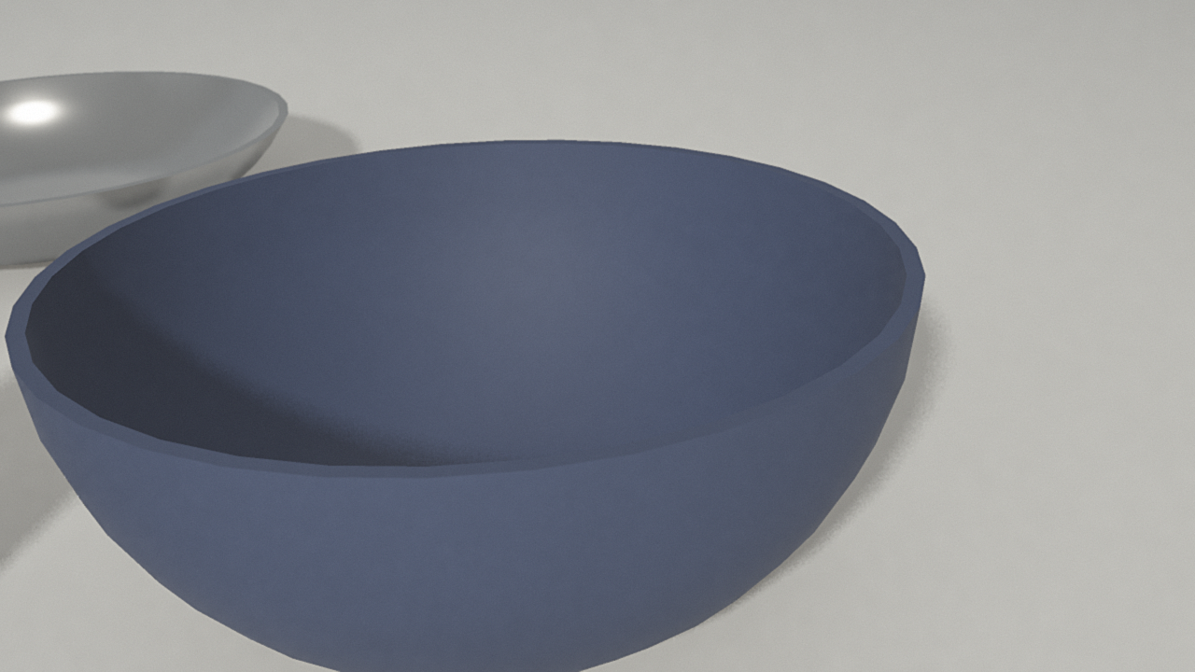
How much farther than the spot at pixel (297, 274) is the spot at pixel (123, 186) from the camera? 9.4 centimetres
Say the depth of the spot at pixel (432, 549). 18.5 centimetres
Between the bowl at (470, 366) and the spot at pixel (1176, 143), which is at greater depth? The spot at pixel (1176, 143)
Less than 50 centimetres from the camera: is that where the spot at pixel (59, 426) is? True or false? True
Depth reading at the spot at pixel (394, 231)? 31.5 centimetres
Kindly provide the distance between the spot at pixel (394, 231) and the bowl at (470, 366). 3.3 centimetres
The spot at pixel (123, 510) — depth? 20.1 centimetres
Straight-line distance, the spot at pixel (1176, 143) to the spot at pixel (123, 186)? 35.0 centimetres
